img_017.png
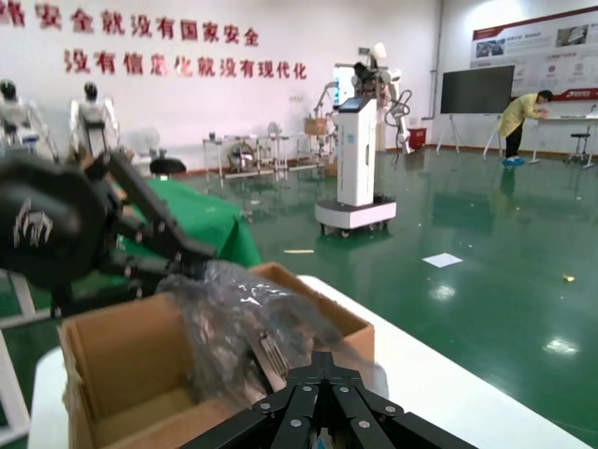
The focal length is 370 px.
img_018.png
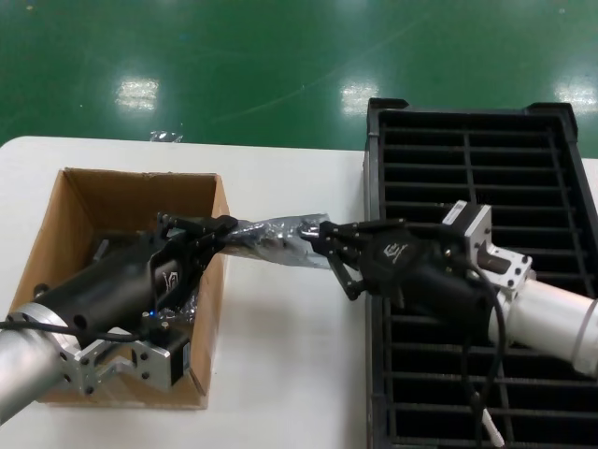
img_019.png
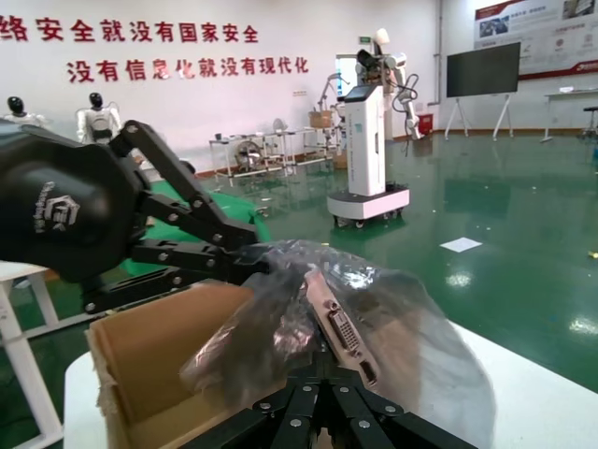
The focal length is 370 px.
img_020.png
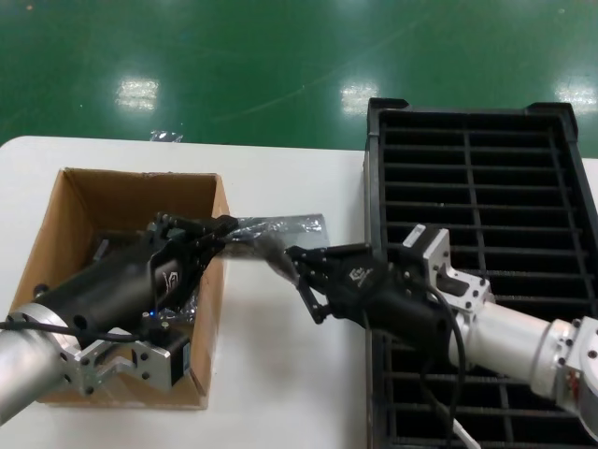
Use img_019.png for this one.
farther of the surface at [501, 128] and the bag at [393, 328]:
surface at [501, 128]
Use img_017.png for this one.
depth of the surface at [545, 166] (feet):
19
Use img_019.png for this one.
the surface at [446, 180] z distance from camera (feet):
14
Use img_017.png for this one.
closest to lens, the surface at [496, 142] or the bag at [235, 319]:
bag at [235, 319]
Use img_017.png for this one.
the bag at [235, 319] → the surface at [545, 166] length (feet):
22
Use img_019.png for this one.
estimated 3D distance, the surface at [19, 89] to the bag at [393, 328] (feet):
18
